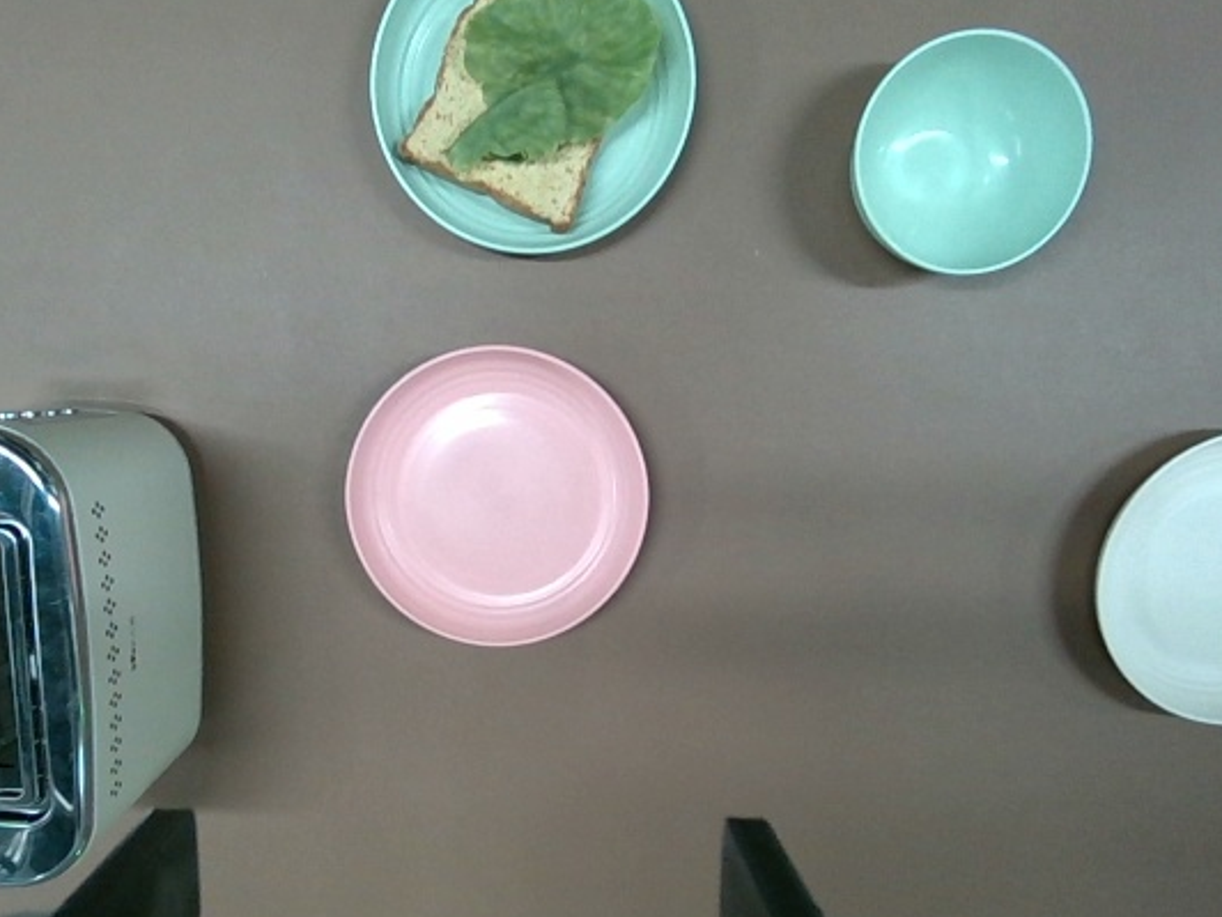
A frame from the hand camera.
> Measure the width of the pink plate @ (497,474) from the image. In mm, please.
~199 mm.
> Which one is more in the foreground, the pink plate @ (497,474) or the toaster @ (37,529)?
The toaster.
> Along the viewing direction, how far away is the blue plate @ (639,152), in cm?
~56.1 cm.
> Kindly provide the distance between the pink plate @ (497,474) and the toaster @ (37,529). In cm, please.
~28.0 cm.
